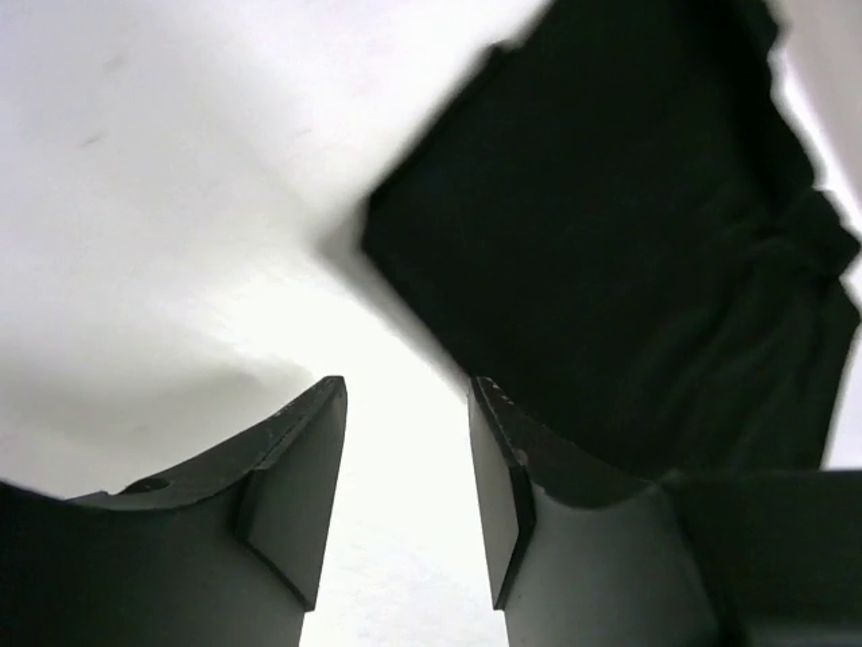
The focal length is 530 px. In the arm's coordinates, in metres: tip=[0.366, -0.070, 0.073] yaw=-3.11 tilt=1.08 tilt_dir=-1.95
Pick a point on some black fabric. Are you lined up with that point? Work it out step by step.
Black fabric: pixel (609, 232)
Where the gripper would land if lowered straight down: (317, 383)
Error right in the image ≈ 0.169 m
Error up in the image ≈ 0.079 m
Image right, in the arm's axes = (cos(yaw), sin(yaw)) = (cos(-3.11), sin(-3.11)) = (-1.000, -0.032)
Image up, in the arm's axes = (-sin(yaw), cos(yaw)) = (0.032, -1.000)
Move = error right · image right + error up · image up = 0.169 · (-1.000, -0.032) + 0.079 · (0.032, -1.000) = (-0.166, -0.084) m
Target = tip + move = (0.366, -0.070) + (-0.166, -0.084) = (0.200, -0.154) m
Distance to move = √((-0.166)² + (-0.084)²) = 0.186 m
Lined up (within 0.02 m)? 0.186 ≥ 0.02, so no
